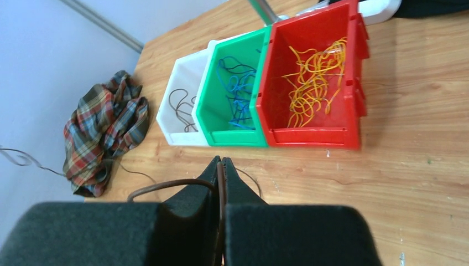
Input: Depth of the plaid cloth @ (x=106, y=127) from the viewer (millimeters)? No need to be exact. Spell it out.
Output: Six hundred forty-two millimetres
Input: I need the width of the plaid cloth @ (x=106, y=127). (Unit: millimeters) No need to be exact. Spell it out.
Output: One hundred eighty-seven millimetres
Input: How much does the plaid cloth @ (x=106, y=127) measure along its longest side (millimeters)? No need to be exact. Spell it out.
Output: Three hundred thirty-five millimetres
